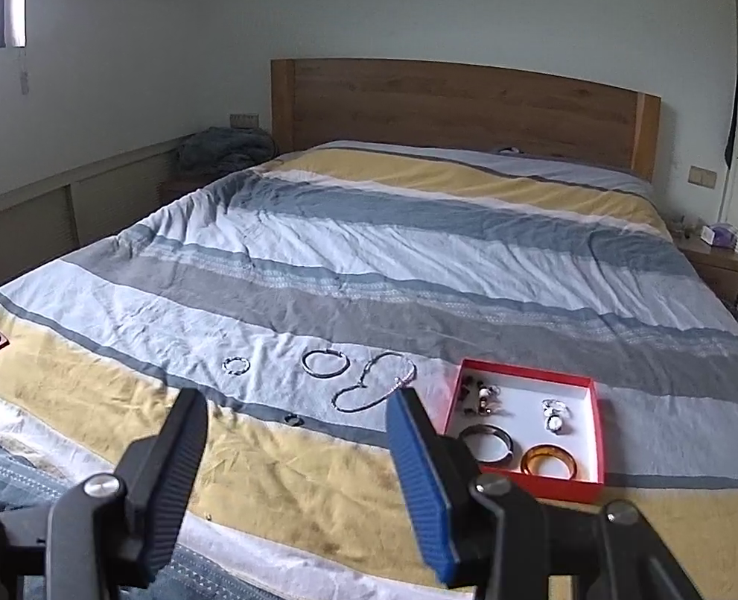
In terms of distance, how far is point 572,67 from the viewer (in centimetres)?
174.1

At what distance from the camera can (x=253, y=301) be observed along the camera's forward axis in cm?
85.1

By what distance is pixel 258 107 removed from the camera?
217.6 cm

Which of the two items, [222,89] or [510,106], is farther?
[222,89]

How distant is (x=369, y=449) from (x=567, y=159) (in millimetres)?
1715

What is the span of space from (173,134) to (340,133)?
2.812 ft

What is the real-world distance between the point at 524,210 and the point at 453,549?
5.080 feet

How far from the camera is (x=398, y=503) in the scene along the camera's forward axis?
1.514ft

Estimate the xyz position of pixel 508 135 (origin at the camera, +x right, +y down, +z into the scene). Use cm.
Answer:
(64.7, -72.3, 190.4)

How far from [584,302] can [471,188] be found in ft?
2.677

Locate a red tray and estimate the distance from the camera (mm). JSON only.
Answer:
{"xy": [595, 425], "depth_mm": 548}

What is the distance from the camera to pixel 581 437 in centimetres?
56.5

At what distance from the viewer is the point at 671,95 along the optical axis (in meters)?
1.657

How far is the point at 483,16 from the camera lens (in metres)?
1.746

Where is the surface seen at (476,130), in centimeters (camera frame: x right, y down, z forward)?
(50.6, -75.1, 192.7)

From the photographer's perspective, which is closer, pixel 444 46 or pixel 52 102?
pixel 52 102

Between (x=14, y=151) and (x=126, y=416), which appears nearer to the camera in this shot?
(x=126, y=416)

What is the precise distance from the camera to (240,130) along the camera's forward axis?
2.179 m
